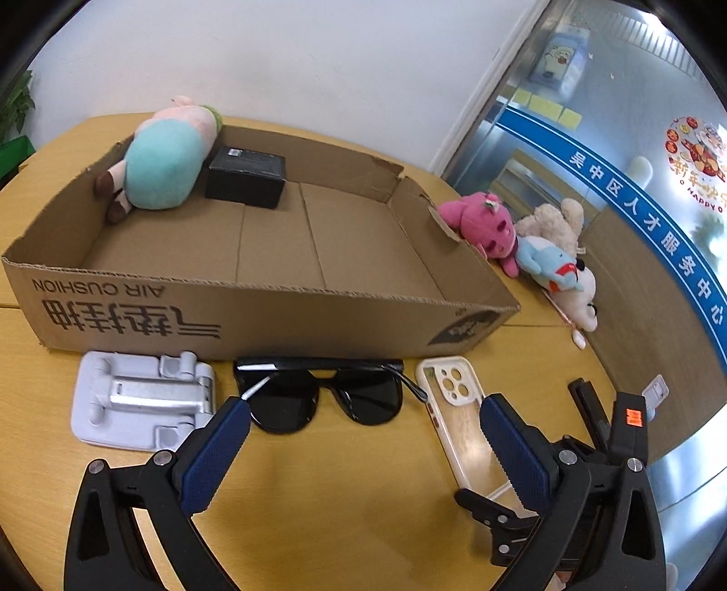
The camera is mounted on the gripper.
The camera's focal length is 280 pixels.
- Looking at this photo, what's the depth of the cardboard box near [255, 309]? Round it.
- 15 cm.
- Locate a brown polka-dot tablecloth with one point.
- I don't see a brown polka-dot tablecloth.
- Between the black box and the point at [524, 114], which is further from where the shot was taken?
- I think the point at [524, 114].
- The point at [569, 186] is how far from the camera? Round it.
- Roughly 65 cm from the viewpoint.
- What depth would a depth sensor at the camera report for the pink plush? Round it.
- Close to 53 cm.
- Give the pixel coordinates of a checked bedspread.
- No checked bedspread in view, so I can't say.
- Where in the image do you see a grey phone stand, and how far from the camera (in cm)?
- [140, 400], 12 cm
